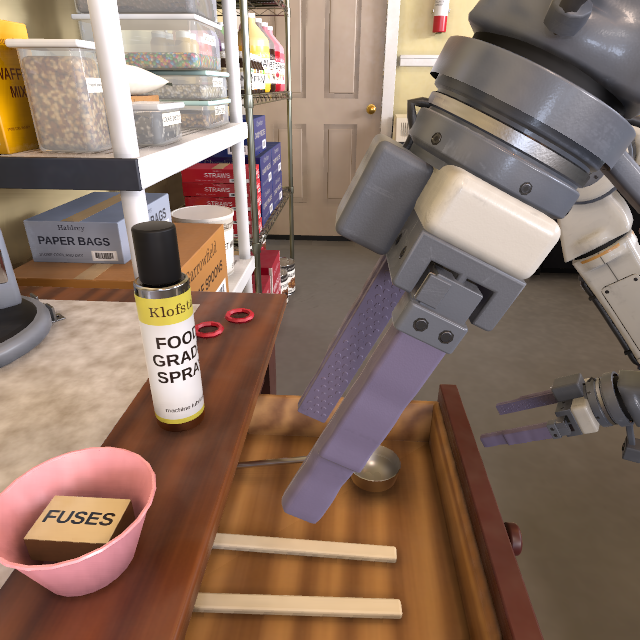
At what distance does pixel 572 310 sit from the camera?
2.573m

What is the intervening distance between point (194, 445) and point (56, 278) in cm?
64.2

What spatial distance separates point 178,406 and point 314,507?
317mm

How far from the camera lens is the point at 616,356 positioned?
213.6 centimetres

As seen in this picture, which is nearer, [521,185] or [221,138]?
[521,185]

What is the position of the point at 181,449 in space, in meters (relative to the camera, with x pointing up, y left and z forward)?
(-0.127, 0.136, 0.475)

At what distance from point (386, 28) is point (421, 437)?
10.164ft

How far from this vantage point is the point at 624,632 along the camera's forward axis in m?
1.054

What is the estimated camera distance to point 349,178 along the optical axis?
11.389 ft

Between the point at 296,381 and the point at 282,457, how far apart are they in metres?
1.324

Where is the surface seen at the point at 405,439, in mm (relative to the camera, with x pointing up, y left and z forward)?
(-160, -114, 647)

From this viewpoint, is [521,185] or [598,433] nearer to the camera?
[521,185]

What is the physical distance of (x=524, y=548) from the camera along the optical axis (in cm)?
124.4

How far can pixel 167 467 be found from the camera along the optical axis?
453 mm

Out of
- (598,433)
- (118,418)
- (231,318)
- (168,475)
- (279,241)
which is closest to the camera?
(168,475)

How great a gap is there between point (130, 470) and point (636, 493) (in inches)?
60.58

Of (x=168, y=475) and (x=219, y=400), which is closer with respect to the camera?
(x=168, y=475)

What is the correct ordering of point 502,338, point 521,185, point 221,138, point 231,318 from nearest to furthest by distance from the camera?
point 521,185
point 231,318
point 221,138
point 502,338

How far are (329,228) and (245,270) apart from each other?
2.108 m

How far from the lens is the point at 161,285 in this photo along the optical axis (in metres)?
0.434

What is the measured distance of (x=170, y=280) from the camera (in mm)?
436

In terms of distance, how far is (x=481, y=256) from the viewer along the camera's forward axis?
0.150m

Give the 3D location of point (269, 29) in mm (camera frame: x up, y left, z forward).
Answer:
(1375, 239, 2292)
